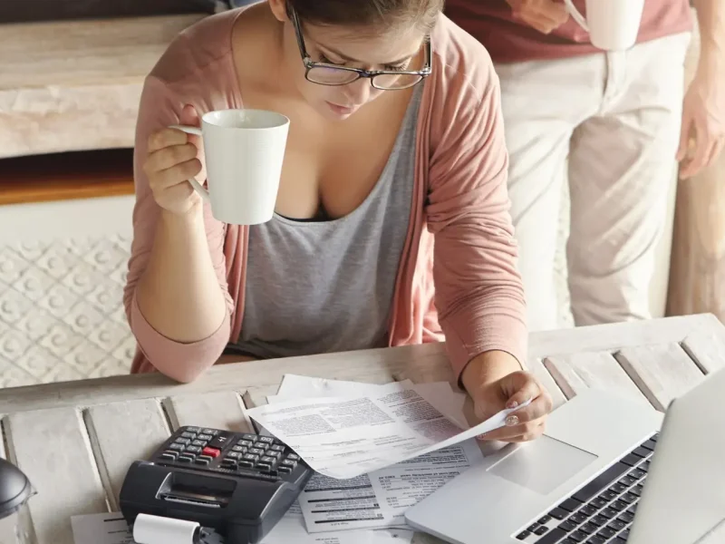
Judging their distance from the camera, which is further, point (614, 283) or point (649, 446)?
point (614, 283)

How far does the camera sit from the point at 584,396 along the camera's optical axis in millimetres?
1198

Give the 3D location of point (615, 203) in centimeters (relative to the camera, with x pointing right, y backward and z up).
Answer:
(49, -211, 13)

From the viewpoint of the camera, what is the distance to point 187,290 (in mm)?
1230

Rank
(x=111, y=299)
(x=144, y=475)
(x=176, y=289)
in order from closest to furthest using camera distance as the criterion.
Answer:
(x=144, y=475) < (x=176, y=289) < (x=111, y=299)

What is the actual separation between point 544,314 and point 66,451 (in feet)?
3.87

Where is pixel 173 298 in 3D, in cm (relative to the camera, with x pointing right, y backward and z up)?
(-21, -124, -3)

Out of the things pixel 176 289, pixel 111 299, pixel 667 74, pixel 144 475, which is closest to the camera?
pixel 144 475

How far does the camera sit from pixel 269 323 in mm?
1453

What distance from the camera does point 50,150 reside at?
7.07 ft

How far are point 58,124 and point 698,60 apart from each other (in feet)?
4.16

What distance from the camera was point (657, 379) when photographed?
1.24 meters

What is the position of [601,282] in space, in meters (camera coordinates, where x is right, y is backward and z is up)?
(0.48, -2.21, -0.02)

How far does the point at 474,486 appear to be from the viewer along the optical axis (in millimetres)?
1040

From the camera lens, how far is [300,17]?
1.12m

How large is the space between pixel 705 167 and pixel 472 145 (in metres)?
1.18

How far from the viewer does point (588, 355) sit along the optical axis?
4.24ft

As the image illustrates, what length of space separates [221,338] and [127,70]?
3.61 feet

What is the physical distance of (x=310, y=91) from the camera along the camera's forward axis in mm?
1214

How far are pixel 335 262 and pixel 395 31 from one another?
0.38 metres

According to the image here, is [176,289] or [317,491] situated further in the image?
[176,289]

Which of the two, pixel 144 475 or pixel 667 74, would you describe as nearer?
pixel 144 475

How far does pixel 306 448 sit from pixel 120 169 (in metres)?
1.43
